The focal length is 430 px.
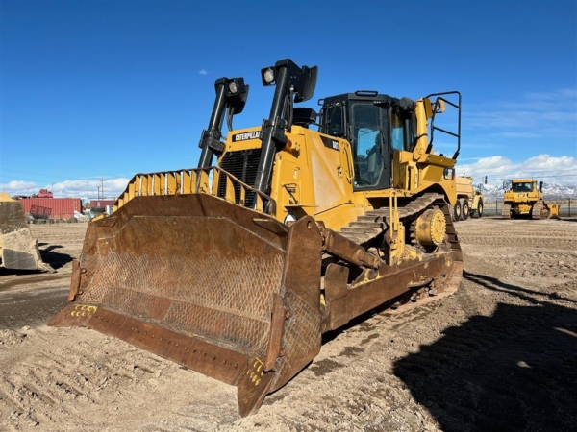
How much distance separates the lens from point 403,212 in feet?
19.9

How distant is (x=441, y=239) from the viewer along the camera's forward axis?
6.92m

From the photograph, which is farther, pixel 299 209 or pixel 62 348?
pixel 299 209

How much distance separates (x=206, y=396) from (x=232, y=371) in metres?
0.28

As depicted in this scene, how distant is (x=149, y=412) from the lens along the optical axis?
3.25 m

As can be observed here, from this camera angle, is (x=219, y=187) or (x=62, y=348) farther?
(x=219, y=187)

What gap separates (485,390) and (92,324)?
4146 mm

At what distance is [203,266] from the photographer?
4391 millimetres

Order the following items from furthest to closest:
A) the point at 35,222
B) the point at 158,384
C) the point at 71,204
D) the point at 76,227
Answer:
the point at 71,204 > the point at 35,222 > the point at 76,227 > the point at 158,384

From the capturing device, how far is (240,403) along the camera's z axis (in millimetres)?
3176

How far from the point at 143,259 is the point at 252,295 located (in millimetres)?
1792

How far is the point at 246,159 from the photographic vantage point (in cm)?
540

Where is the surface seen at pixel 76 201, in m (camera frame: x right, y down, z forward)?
(-24.22, -1.70, 49.31)

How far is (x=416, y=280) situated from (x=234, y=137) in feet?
10.5

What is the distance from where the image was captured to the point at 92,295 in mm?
5348

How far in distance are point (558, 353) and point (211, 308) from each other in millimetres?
3567

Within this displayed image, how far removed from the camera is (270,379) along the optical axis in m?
3.26

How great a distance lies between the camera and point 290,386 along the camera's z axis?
11.9 feet

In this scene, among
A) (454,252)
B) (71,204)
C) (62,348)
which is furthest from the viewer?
(71,204)

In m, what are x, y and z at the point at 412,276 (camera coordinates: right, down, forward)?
(1.68, 0.83, 5.86)

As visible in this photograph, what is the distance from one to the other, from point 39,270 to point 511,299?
31.3ft

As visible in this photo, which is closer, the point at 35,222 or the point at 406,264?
the point at 406,264

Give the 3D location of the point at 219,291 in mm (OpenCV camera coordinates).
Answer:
(-666, 731, 4180)
